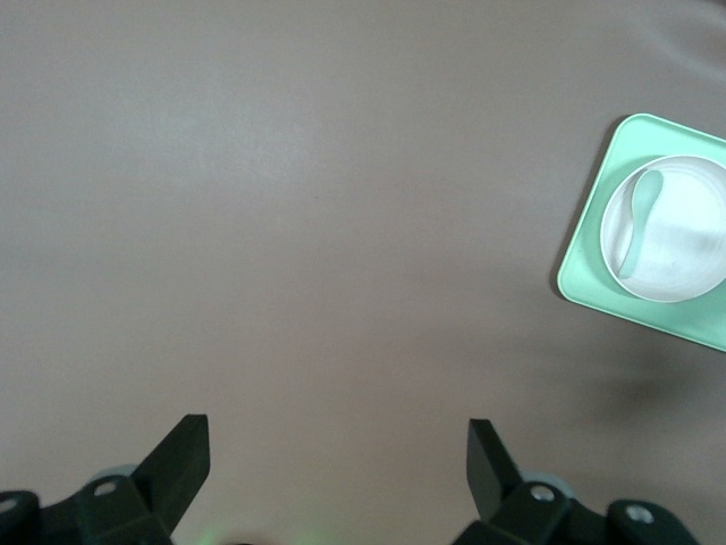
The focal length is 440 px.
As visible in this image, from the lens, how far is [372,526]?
2.269 feet

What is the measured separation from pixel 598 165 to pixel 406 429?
0.468 m

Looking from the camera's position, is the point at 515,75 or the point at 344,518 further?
the point at 344,518

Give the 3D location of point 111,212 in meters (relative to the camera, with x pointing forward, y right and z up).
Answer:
(0.622, -0.363, 0.092)

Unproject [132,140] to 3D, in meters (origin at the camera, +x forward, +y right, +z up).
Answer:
(0.606, -0.325, 0.190)

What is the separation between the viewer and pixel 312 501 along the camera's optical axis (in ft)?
2.253

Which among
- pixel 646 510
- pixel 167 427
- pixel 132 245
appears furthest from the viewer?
pixel 167 427

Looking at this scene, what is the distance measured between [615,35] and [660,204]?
0.232m

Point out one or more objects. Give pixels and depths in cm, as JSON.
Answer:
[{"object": "spoon", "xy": [638, 209], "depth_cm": 59.5}, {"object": "plate", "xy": [681, 243], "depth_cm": 60.1}, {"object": "tray", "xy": [584, 243], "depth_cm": 61.3}]

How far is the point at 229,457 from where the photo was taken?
677 millimetres

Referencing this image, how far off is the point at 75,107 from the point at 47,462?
0.541 meters

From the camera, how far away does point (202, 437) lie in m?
0.145

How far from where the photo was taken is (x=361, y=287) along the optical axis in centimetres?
63.3

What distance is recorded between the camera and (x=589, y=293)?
0.624 m

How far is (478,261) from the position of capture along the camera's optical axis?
24.58 inches

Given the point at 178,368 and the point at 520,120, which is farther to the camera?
the point at 178,368

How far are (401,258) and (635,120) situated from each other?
36.5cm

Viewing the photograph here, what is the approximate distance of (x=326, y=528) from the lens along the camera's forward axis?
694mm
